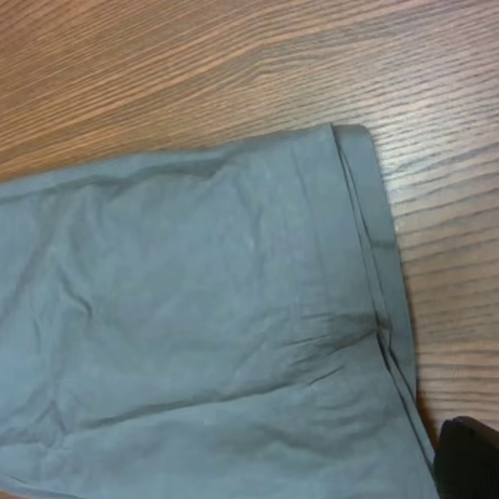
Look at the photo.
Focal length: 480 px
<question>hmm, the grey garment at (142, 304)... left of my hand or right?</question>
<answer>left</answer>
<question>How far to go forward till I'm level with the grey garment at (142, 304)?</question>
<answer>~25.3cm</answer>
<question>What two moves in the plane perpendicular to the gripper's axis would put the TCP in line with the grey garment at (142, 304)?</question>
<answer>left by 5.5cm, down by 11.1cm</answer>
